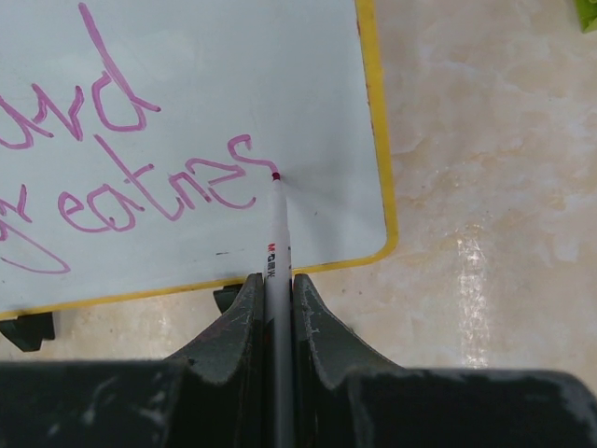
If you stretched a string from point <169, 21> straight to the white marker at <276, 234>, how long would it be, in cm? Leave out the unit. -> 8.1
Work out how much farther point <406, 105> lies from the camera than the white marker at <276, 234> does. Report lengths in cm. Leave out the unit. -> 9.5
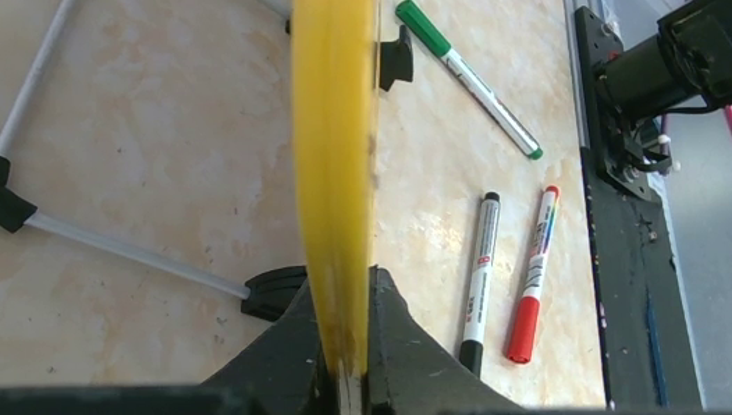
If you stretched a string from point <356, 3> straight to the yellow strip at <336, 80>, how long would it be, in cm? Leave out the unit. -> 0.8
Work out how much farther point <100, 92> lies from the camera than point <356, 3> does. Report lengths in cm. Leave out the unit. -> 16.4
